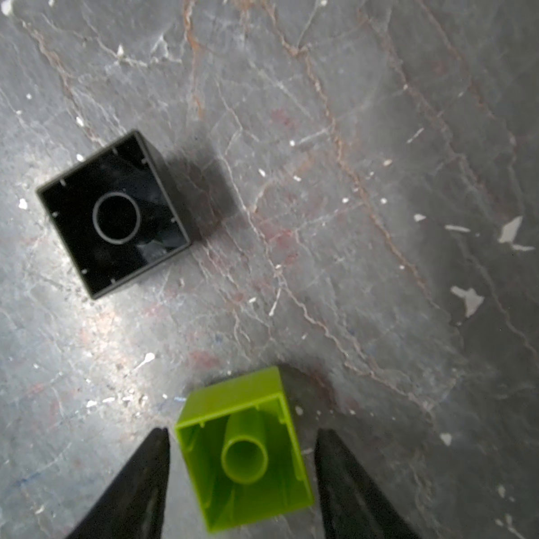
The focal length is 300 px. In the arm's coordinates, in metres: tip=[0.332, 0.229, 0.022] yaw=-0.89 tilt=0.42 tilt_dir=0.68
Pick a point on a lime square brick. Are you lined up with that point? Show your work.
Lime square brick: pixel (245, 450)
Spot straight below the gripper: (250, 442)
Error right in the image: about -0.002 m
Error up in the image: about -0.004 m
Image right, in the arm's axes = (cos(yaw), sin(yaw)) = (cos(-0.89), sin(-0.89)) = (0.629, -0.777)
Image up, in the arm's axes = (-sin(yaw), cos(yaw)) = (0.777, 0.629)
Move = error right * image right + error up * image up = -0.002 * (0.629, -0.777) + (-0.004) * (0.777, 0.629) = (-0.004, -0.001) m
New position = tip + move = (0.332, 0.229) + (-0.004, -0.001) = (0.328, 0.228) m
Distance to move = sqrt((-0.004)^2 + (-0.001)^2) = 0.004 m
Lined up (within 0.02 m)? 0.004 < 0.02, so yes
